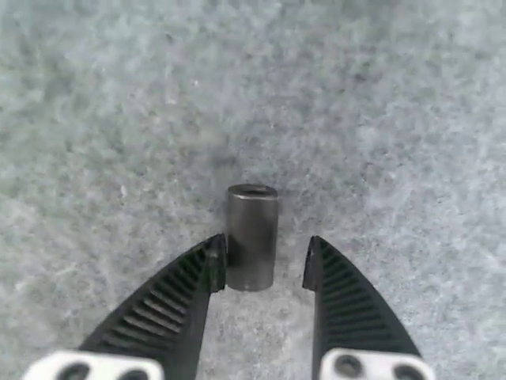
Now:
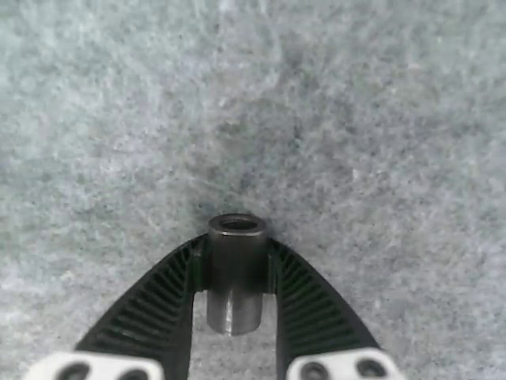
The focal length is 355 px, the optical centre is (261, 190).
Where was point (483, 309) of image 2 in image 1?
[247, 322]
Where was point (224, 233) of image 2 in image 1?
moved
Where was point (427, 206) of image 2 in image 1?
[192, 225]
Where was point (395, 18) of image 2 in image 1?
[158, 58]
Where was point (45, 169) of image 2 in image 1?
out of view
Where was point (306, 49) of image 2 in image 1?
[76, 71]
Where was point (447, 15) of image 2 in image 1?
[204, 63]
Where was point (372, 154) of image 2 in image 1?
[141, 174]
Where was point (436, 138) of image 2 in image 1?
[198, 166]
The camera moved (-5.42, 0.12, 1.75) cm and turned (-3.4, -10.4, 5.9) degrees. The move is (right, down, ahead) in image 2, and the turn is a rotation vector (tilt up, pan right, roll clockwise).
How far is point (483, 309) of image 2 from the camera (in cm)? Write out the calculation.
Match in image 1: (247, 322)
Lens distortion: small
With the camera's turn undone = (247, 322) rotated by (3.4, 10.4, -5.9) degrees = (324, 297)
Parallax in x = 324 - 483 = -159 px
Pixels from centre = 324 - 261 = 63 px
Depth = (focal length · move right - pixels from centre · move ahead) / parallax = (355 · (-5.42) - 63 · 1.75) / (-159) = (-1924.1 - 110.25) / (-159) = -2034.35 / (-159) = 12.8 cm
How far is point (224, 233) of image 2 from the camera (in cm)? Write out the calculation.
Match in image 1: it moved, so can't triangulate
Depth ≈ 10.5 cm
